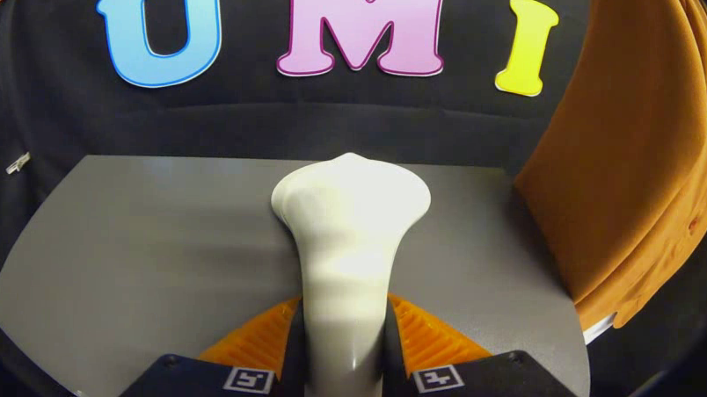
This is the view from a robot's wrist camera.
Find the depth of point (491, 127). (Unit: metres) Approx. 0.704 metres.
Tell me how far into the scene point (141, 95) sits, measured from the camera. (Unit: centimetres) Approx. 47.7 centimetres.
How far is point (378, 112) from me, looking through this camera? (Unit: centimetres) Approx. 63.1 centimetres.
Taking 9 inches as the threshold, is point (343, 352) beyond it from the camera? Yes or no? No.
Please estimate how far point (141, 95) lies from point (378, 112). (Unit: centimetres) Approx. 56.0 centimetres.
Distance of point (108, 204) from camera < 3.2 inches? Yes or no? No.
